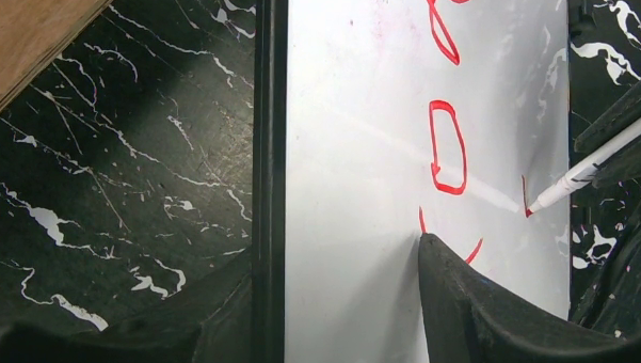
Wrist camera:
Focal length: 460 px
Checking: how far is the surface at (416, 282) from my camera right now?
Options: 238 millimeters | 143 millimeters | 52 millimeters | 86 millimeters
143 millimeters
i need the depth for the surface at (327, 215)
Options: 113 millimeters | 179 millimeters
113 millimeters
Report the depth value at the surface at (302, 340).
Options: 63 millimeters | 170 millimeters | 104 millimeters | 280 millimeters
104 millimeters
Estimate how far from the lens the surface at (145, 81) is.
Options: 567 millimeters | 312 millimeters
312 millimeters
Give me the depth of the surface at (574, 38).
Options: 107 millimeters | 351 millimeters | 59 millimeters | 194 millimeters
351 millimeters
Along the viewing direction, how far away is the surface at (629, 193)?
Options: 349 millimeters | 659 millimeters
349 millimeters
